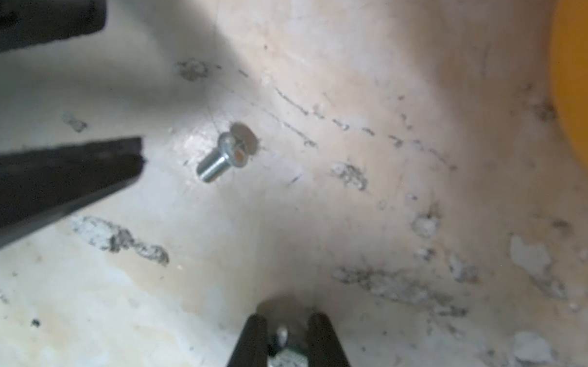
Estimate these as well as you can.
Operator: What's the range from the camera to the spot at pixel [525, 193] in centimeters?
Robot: 8.7
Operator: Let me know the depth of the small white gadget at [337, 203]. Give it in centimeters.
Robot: Not in frame.
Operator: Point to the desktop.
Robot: [379, 28]
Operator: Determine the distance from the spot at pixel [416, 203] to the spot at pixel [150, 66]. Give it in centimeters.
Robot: 7.4
